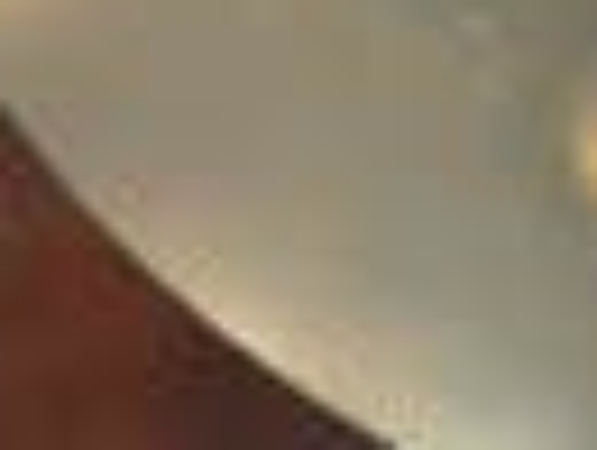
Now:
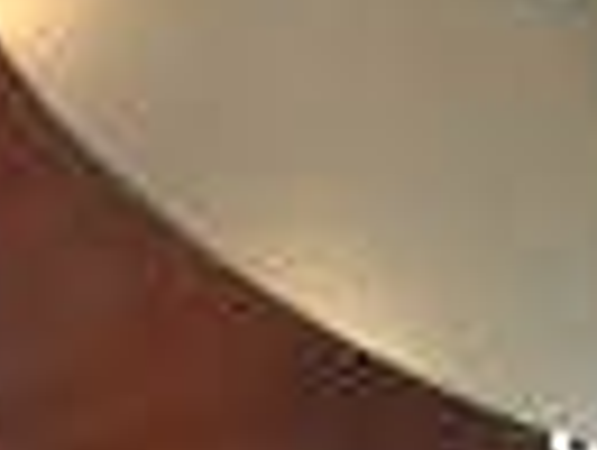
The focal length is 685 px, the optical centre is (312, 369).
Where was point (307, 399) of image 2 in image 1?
[180, 382]
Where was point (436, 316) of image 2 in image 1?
[306, 320]
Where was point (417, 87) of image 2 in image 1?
[328, 93]
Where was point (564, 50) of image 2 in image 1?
[476, 84]
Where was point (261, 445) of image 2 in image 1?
[127, 421]
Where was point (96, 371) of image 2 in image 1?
out of view
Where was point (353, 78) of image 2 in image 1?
[267, 72]
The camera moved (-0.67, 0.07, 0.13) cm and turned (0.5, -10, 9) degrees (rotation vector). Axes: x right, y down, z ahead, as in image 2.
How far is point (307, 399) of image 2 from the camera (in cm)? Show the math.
Same point in image 1: (180, 382)
Lens distortion: small
Corrected for the turn = (180, 382) rotated by (-0.5, 10, -9) degrees = (305, 399)
Shift in x = 305 - 307 = -2 px, too small to triangulate
Depth by eye ~ 119.6 cm
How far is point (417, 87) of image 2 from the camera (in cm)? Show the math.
Same point in image 1: (328, 93)
Lens distortion: too large to triangulate
Depth by eye ~ 23.4 cm
